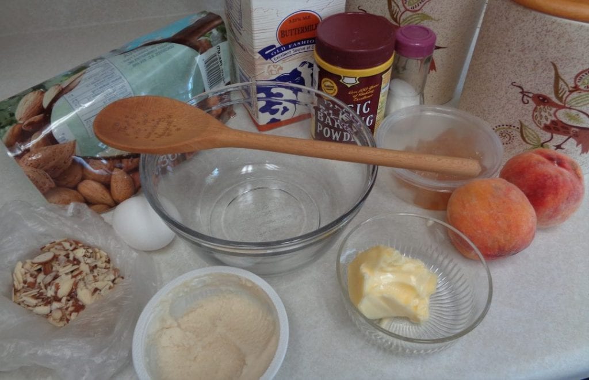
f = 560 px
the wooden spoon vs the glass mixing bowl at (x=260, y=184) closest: The wooden spoon.
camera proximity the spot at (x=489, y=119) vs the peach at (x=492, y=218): The peach at (x=492, y=218).
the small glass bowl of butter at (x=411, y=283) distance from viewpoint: 39 centimeters.
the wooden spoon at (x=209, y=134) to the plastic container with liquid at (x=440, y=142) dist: 22 centimeters.
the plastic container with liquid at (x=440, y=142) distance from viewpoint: 51 centimeters.
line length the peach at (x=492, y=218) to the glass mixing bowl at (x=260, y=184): 21 centimeters.
